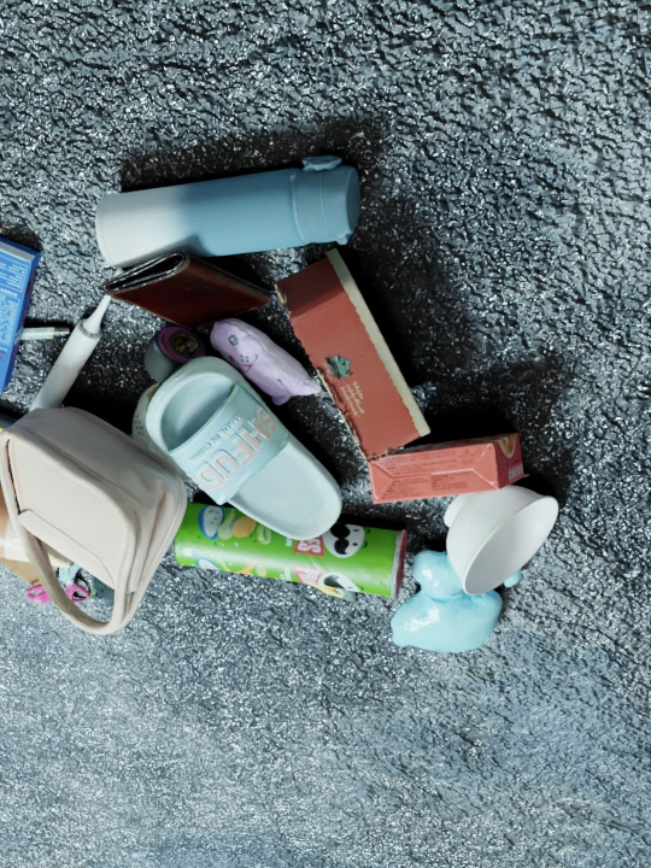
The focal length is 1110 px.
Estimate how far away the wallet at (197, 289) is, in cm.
96.4
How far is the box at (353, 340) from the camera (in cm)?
94.6
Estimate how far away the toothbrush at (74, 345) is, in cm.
108.2
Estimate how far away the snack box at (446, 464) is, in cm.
99.9
